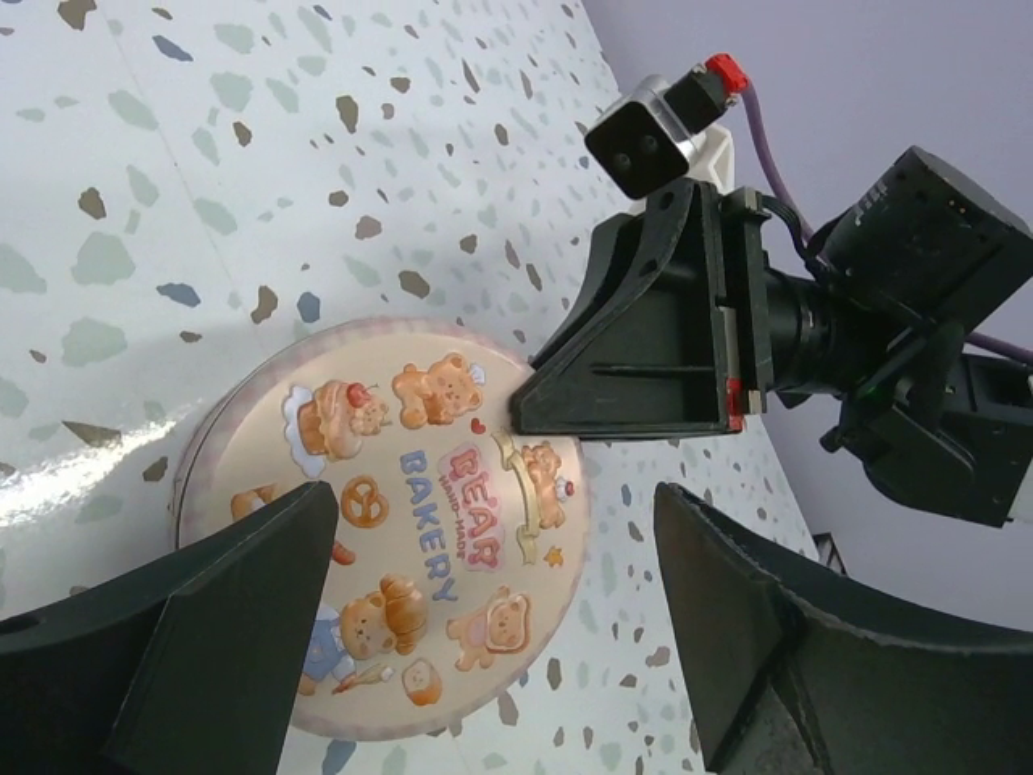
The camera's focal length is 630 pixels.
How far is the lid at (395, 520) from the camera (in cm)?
20.2
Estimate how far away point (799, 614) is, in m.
0.075
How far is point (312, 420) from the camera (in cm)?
18.8
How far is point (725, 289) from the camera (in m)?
0.254
